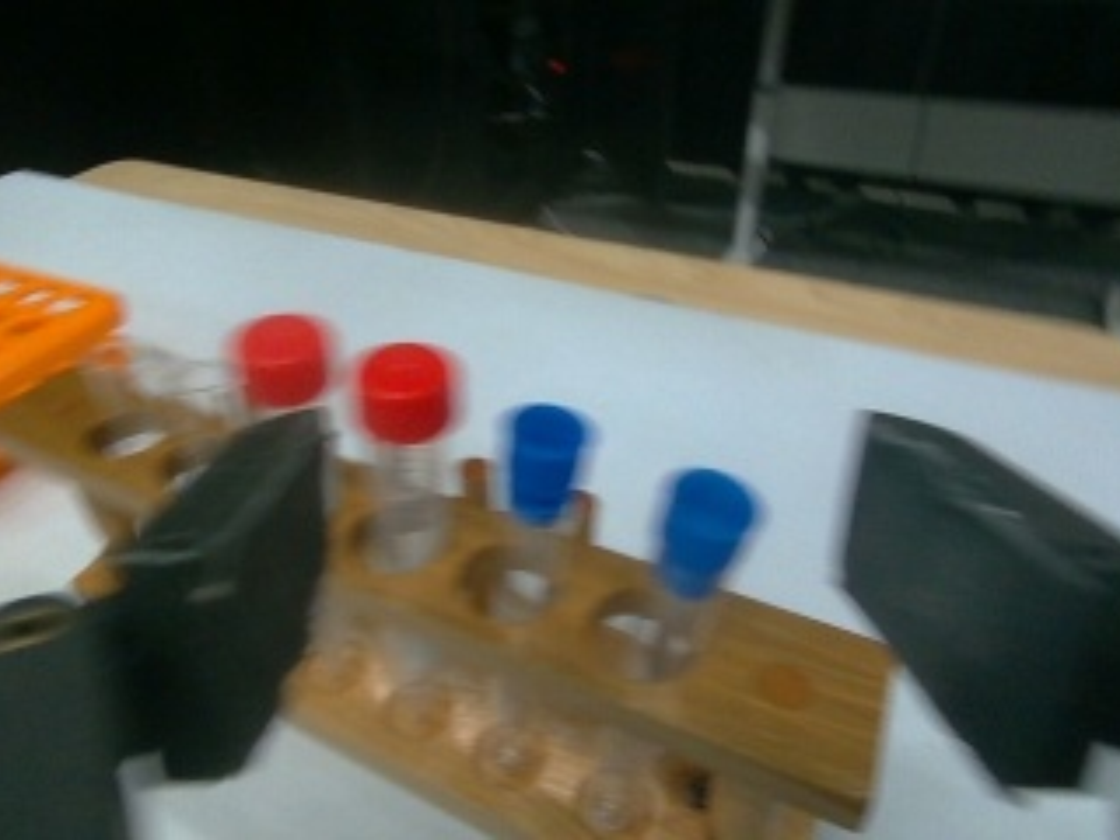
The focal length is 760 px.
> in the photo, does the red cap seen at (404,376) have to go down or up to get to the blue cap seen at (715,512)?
down
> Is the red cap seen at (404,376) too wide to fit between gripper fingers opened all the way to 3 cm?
no
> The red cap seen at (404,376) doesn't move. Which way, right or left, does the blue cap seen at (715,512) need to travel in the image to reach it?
left
